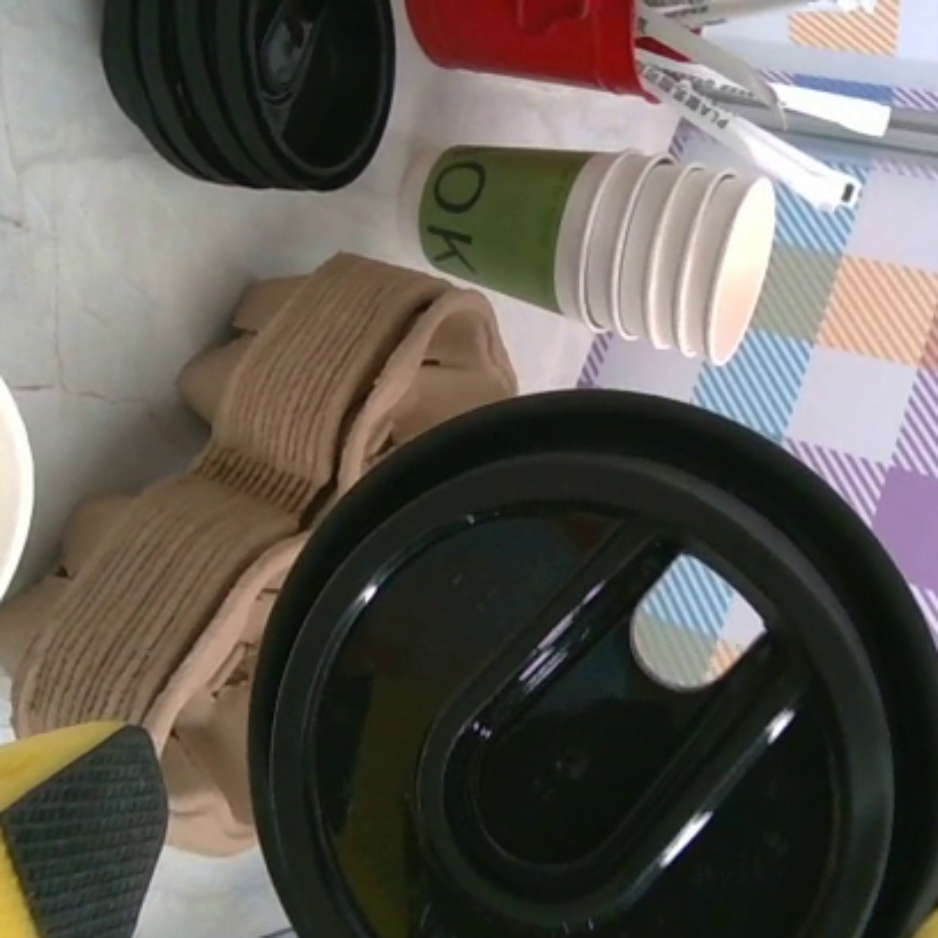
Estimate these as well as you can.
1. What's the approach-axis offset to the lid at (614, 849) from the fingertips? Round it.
2 centimetres
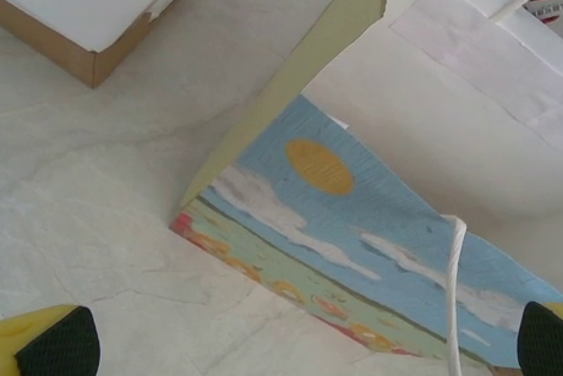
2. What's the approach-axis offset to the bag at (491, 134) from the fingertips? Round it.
20 centimetres
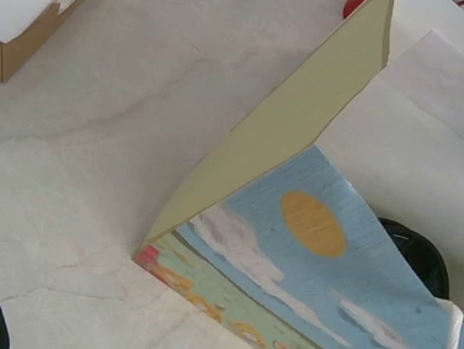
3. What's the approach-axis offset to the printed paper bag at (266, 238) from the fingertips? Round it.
10 centimetres
